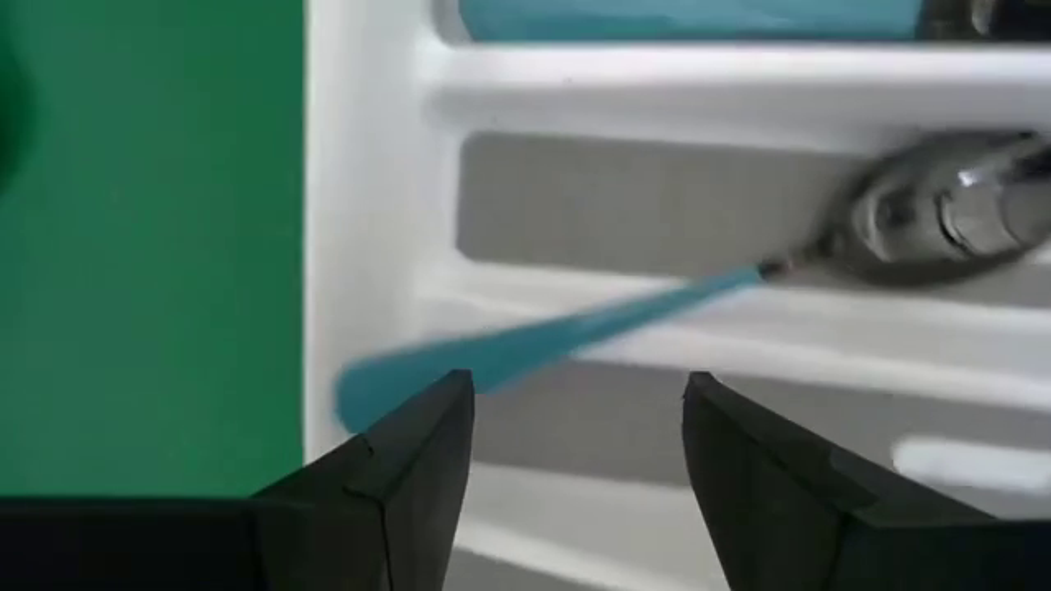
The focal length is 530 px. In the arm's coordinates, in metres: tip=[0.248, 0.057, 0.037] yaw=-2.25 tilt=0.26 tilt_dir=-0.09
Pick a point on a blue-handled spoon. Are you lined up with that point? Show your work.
Blue-handled spoon: pixel (542, 335)
Spot straight below the gripper: (585, 348)
Error right in the picture ≈ -0.012 m
Error up in the picture ≈ 0.003 m
Picture right, in the arm's axes = (cos(yaw), sin(yaw)) = (cos(-2.25), sin(-2.25)) = (-0.628, -0.778)
Picture up, in the arm's axes = (-sin(yaw), cos(yaw)) = (0.778, -0.628)
Move = error right × picture right + error up × picture up = -0.012 × (-0.628, -0.778) + 0.003 × (0.778, -0.628) = (0.010, 0.007) m
Goal = tip + move = (0.248, 0.057) + (0.010, 0.007) = (0.258, 0.064) m
Length of the move = √(0.010² + 0.007²) = 0.012 m
Lined up (within 0.02 m)? 0.012 < 0.02, so yes
